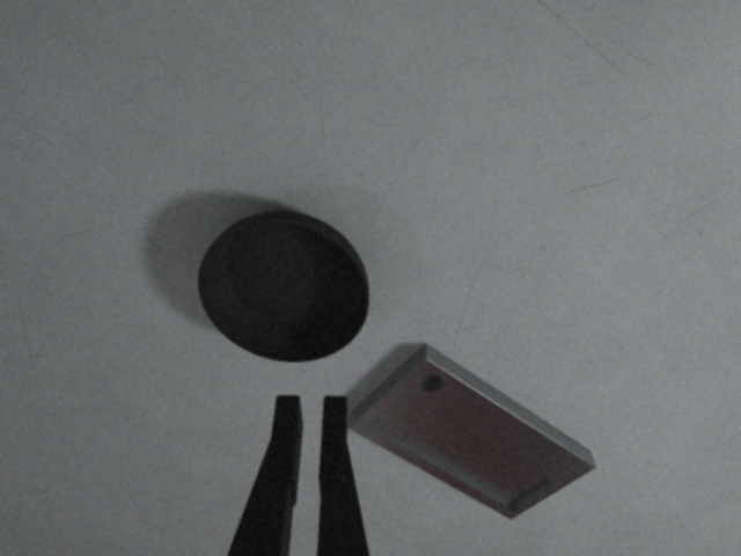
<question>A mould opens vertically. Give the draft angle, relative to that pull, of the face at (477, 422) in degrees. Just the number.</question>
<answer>90</answer>
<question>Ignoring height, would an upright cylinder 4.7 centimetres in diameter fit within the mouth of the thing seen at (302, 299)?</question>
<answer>Yep.</answer>
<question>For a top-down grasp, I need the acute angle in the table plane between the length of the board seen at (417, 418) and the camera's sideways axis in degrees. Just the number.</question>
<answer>37</answer>
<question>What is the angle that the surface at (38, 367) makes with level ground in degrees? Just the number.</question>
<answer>0</answer>
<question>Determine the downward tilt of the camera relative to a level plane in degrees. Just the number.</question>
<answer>57</answer>
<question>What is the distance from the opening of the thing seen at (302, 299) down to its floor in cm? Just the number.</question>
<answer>2.2</answer>
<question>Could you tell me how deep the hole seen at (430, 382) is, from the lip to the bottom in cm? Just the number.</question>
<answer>0.7</answer>
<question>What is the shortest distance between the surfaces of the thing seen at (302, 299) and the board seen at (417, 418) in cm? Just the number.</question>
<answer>4.5</answer>
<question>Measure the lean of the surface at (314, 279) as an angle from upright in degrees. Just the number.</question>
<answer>90</answer>
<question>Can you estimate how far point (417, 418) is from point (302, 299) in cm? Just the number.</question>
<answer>10.8</answer>
